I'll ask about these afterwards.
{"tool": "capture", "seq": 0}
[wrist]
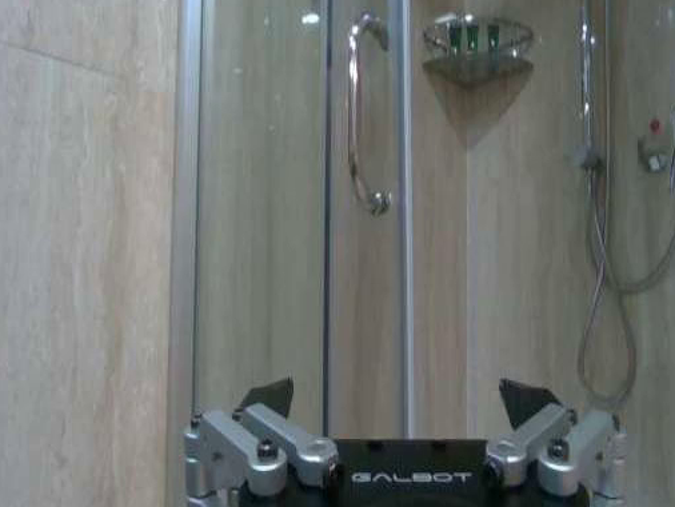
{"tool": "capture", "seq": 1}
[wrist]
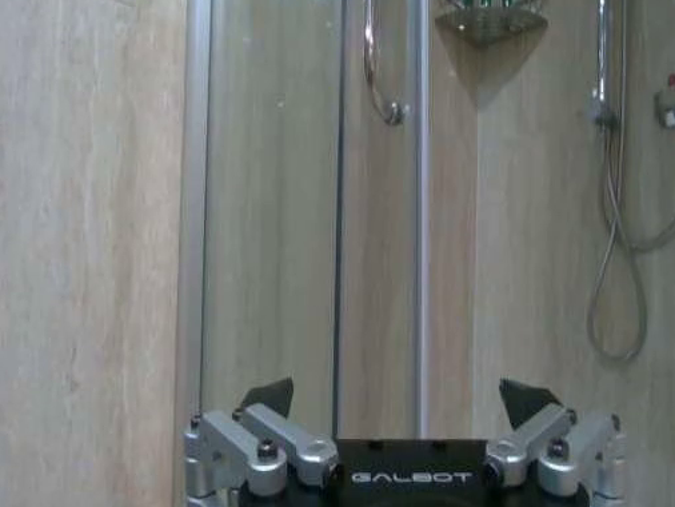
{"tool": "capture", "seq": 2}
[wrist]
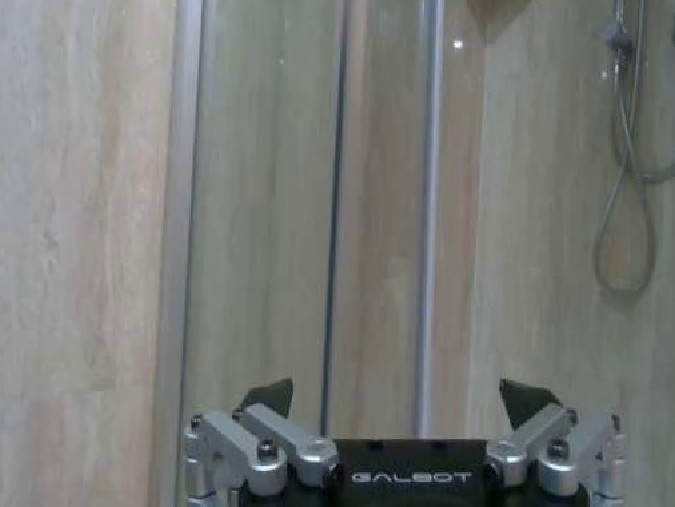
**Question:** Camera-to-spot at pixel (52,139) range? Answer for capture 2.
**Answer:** 24.6 in.

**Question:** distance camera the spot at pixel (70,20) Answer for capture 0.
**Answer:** 27.3 in.

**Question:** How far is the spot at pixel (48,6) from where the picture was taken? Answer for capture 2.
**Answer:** 24.3 in.

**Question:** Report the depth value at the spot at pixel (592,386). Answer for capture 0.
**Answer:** 39.3 in.

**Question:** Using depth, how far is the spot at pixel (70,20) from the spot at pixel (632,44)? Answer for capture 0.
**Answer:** 44.7 in.

